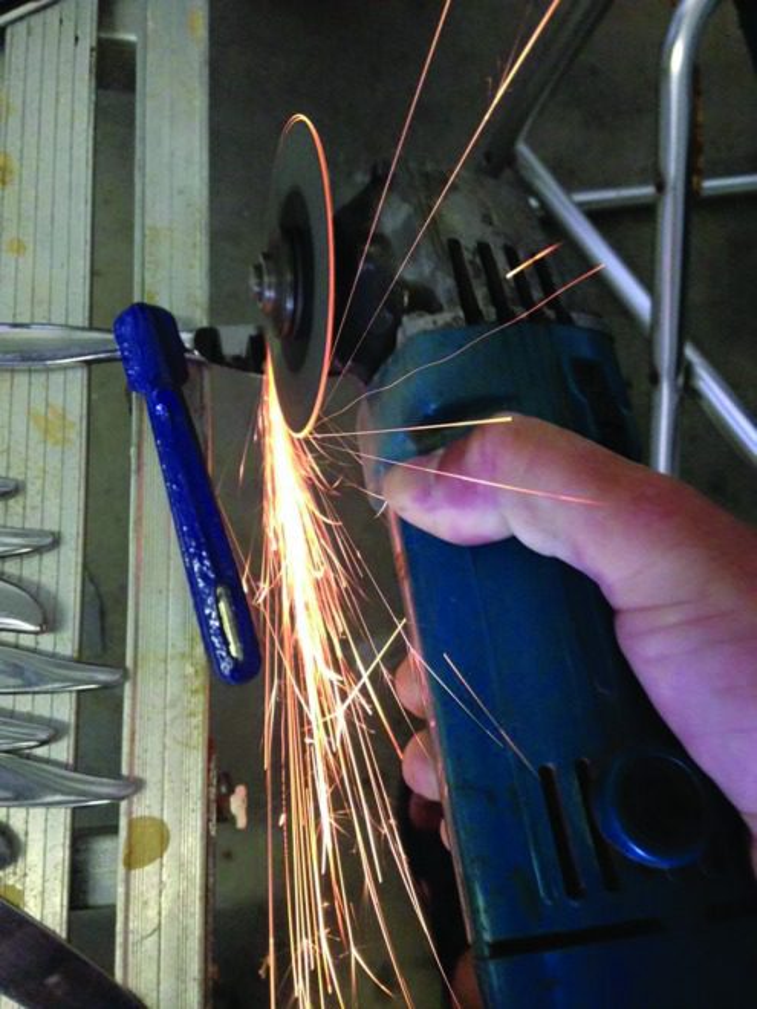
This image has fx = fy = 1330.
**What's the camera's distance to the cutting disc? Round it. Spell it out.**
eighteen inches

**Length of the cutting disc? Round it. Spell it out.**
four inches

